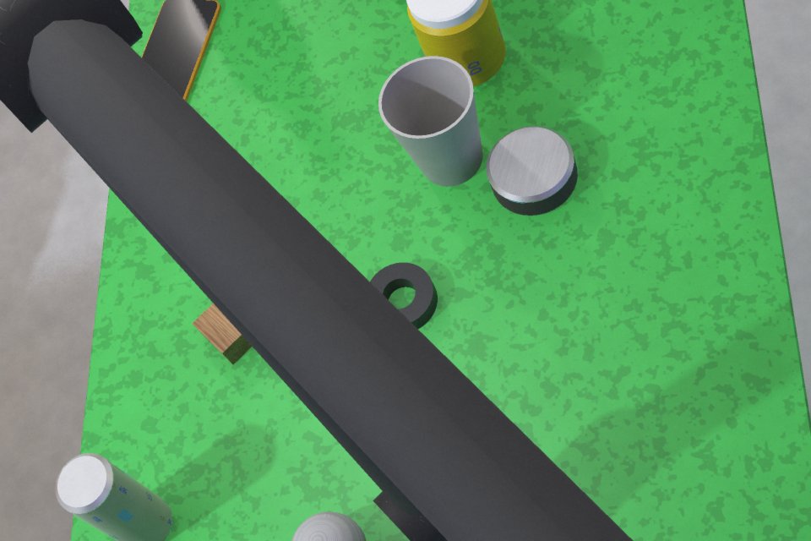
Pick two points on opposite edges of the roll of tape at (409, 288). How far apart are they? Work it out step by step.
Physical size ≈ 6.5 cm
Endpoints: (387, 266), (433, 312)
Size in the image = √((433 − 387)² + (312 − 266)²) = 65 px
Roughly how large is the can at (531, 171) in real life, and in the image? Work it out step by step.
Physical size ≈ 8.8 cm
Endpoints: (521, 127), (542, 213)
Size in the image = √((542 − 521)² + (213 − 127)²) = 89 px
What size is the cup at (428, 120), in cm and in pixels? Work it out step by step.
Physical size ≈ 12.9 cm
Endpoints: (420, 57), (438, 184)
Size in the image = √((438 − 420)² + (184 − 57)²) = 128 px
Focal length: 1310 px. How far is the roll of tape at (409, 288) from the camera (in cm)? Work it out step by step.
Distance = focal length × physical size / size in the image = 1310 × 6.5 / 65 = 131.0 cm
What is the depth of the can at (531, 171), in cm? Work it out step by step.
Distance = focal length × physical size / size in the image = 1310 × 8.8 / 89 = 129.5 cm
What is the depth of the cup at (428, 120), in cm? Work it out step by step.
Distance = focal length × physical size / size in the image = 1310 × 12.9 / 128 = 132.0 cm
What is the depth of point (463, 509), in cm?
46.3
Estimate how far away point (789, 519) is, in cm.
108.3
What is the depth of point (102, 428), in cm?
128.3
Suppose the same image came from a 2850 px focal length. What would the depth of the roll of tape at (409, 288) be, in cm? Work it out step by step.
Distance = focal length × physical size / size in the image = 2850 × 6.5 / 65 = 285.0 cm
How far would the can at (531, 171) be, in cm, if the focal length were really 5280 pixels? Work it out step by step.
Distance = focal length × physical size / size in the image = 5280 × 8.8 / 89 = 522.1 cm
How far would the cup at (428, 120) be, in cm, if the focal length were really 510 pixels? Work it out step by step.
Distance = focal length × physical size / size in the image = 510 × 12.9 / 128 = 51.4 cm
